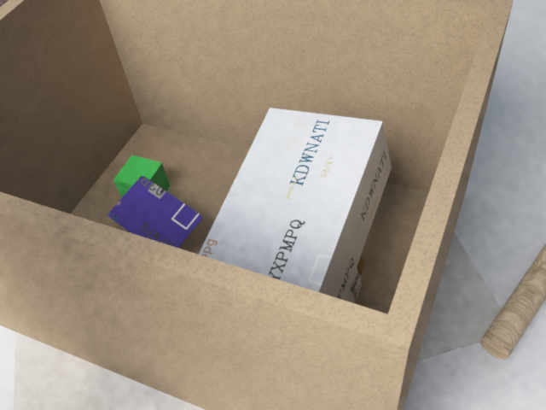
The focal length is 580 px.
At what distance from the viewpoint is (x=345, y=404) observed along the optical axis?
0.344 meters

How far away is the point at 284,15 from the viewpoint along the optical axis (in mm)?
508

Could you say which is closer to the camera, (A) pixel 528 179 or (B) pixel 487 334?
(B) pixel 487 334

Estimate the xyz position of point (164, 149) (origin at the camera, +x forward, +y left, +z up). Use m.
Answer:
(0.679, 0.128, 0.066)

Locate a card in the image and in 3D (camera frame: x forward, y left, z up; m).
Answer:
(154, 213), at (0.574, 0.117, -0.009)

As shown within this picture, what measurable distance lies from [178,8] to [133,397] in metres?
0.356

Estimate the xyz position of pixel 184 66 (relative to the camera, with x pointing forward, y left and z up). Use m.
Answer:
(0.606, 0.092, 0.145)

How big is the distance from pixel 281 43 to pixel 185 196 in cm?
19.7

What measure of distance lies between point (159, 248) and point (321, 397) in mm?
136

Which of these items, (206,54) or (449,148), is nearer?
(449,148)

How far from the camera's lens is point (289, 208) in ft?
1.399

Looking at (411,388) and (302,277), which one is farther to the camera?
(411,388)

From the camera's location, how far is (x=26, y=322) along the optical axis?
50.1 cm

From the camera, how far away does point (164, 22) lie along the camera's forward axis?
572 millimetres

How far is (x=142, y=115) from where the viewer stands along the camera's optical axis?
700 millimetres

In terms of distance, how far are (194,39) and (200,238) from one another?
0.650ft

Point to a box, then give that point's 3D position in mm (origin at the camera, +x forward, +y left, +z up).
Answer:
(304, 200), at (427, -23, 3)

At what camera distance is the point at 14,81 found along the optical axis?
0.510 m

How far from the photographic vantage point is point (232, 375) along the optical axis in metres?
0.387
